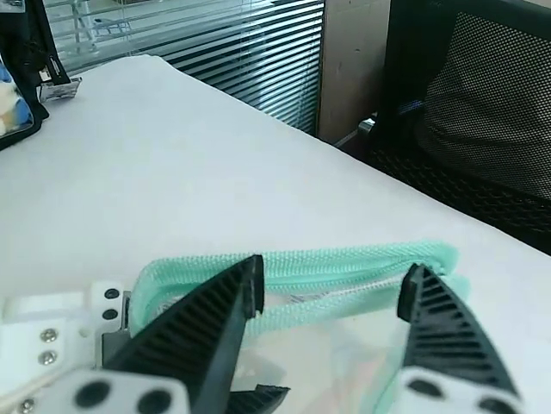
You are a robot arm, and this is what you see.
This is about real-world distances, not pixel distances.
I'm wondering how far the spot at (27, 58) is from the spot at (389, 239). Tell me briefly.
Roughly 50.9 centimeters.
Need depth of the spot at (3, 342) from the camera. Tell me briefly.
Somewhere near 12.8 centimeters.
What's the distance from my viewpoint to the spot at (389, 239)? Tell me briefly.
Roughly 44.6 centimeters.
Distance of the spot at (27, 367) from the lens? Tell me briefly.
The spot at (27, 367) sits about 12.9 centimeters away.
ok so the spot at (512, 123) and the spot at (27, 58), which one is further away from the camera in this shot
Tell me briefly.
The farther one is the spot at (512, 123).
How much distance lies between the spot at (27, 367) and the spot at (447, 233), point to point? Tell me briefly.
~43.2 centimeters
Range to the spot at (265, 116)? Tell me briefly.
Looks like 62.1 centimeters.
